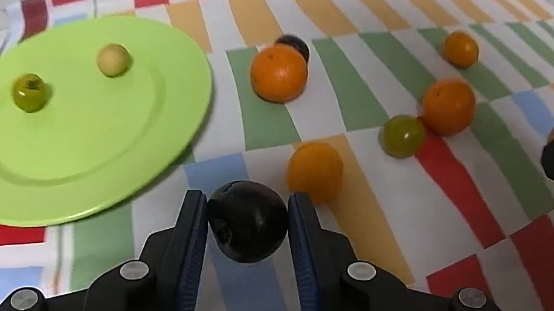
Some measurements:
Q: Would the robot find the dark round fruit at (246, 214) too wide for its fingers, which open to 1 centimetre? Answer yes or no.
A: yes
Q: To get to the lime green plate at (64, 162), which way along the depth axis does the dark round fruit at (246, 214) move, closer to the camera or farther from it?
A: farther
Q: If the lime green plate at (64, 162) stays put, which way does the dark round fruit at (246, 214) go to reach it, right or left?
A: left
Q: which way does the dark round fruit at (246, 214) move in the image to get to the yellow-green fruit at (31, 93), up or down?
A: up
